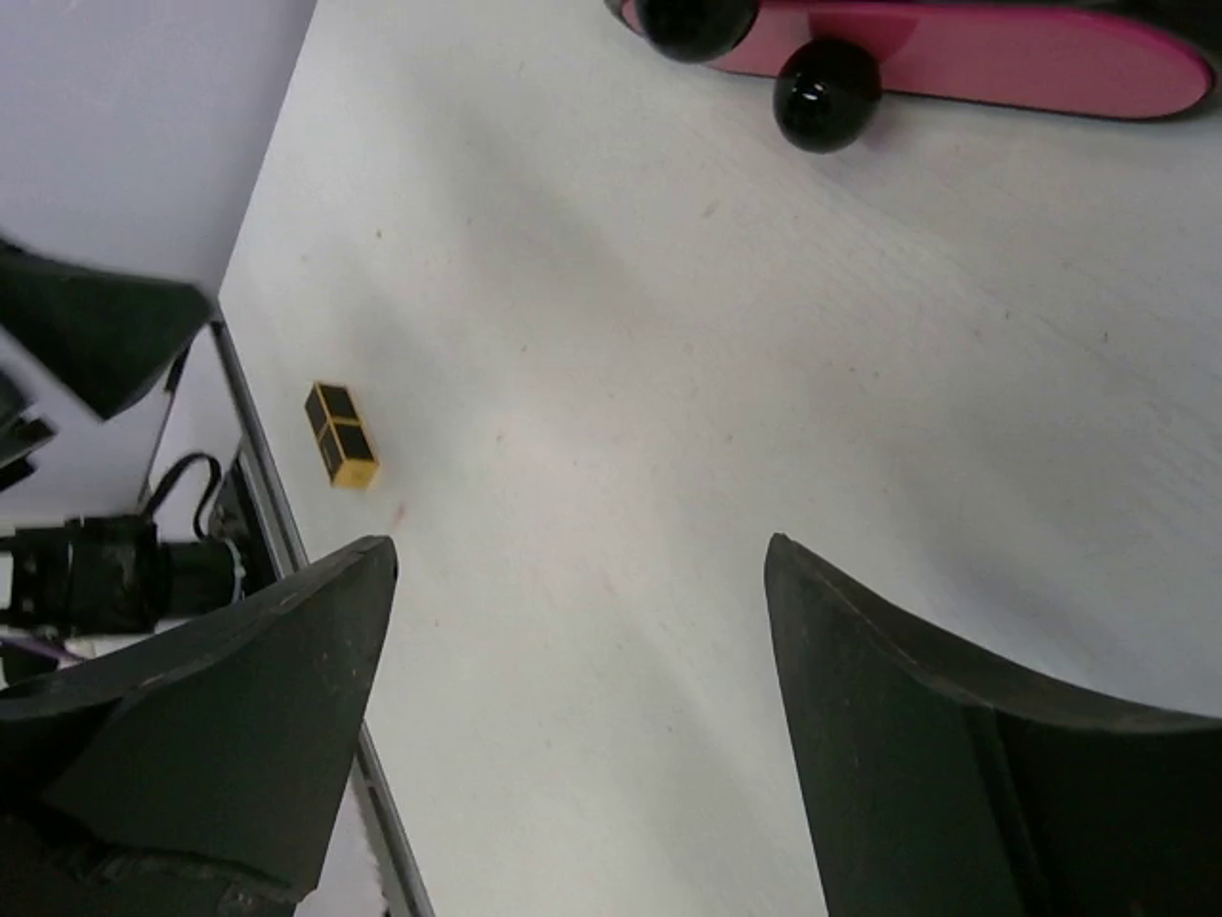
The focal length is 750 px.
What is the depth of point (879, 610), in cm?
10.3
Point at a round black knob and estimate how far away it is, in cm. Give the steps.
Position in the image: (829, 86)
Opposite edges: (777, 80), (873, 112)
Apparent size = sqrt((873 - 777)^2 + (112 - 80)^2) = 101 px
Physical size: about 2.9 cm
Distance = focal length * physical size / apparent size = 750 * 2.9 / 101 = 21.5 cm
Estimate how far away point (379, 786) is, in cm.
44.1
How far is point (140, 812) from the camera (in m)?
0.069
